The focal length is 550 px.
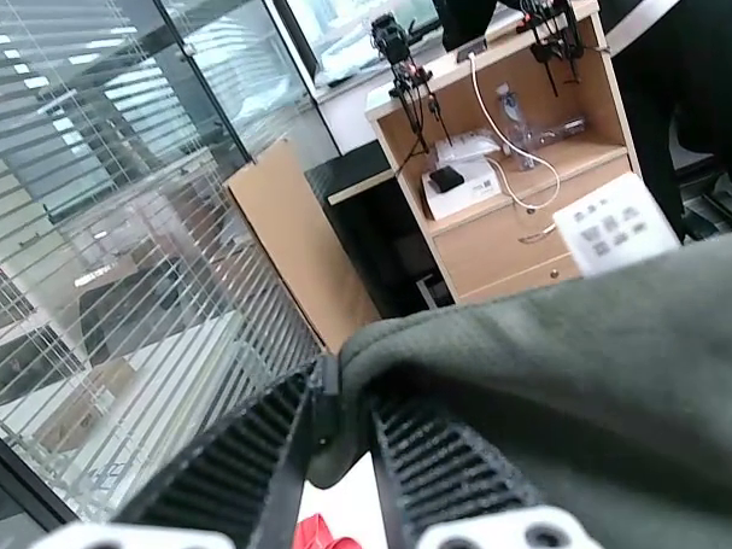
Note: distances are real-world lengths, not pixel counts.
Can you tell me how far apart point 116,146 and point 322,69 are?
173.9 cm

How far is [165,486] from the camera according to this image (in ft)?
0.274

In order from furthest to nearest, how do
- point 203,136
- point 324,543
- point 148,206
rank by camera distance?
point 203,136 > point 148,206 > point 324,543

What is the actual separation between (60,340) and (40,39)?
53.0cm

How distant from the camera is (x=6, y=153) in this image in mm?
773

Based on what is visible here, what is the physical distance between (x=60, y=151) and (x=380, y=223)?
1318 mm

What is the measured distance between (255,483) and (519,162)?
1.627m

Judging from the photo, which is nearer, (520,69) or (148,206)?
(148,206)

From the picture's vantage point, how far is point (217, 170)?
1334 millimetres

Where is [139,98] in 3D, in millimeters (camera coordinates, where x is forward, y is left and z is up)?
(1138, 471, 366)

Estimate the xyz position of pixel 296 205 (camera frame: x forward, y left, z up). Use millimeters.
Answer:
(1606, 205, 202)

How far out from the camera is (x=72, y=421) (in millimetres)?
727

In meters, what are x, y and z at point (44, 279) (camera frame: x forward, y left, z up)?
(0.765, 0.450, -0.007)

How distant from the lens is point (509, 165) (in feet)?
5.302

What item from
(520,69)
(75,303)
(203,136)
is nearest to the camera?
(75,303)

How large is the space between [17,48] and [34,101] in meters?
0.089

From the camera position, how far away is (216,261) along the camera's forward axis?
46.53 inches

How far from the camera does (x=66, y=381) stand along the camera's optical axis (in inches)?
29.19

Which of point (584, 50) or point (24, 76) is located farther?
point (584, 50)

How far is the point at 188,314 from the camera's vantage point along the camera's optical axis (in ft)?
3.393

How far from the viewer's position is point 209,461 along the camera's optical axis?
0.091 m

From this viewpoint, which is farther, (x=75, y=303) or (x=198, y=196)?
(x=198, y=196)

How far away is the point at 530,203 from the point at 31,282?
113.2 cm
